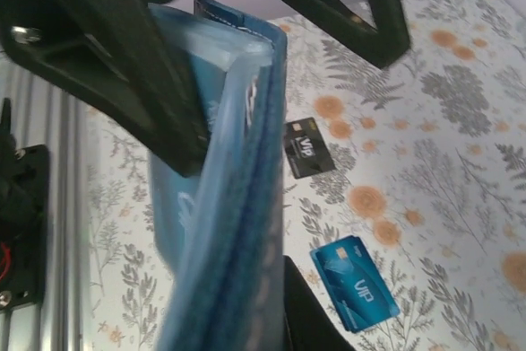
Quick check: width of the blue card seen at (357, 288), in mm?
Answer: Approx. 57 mm.
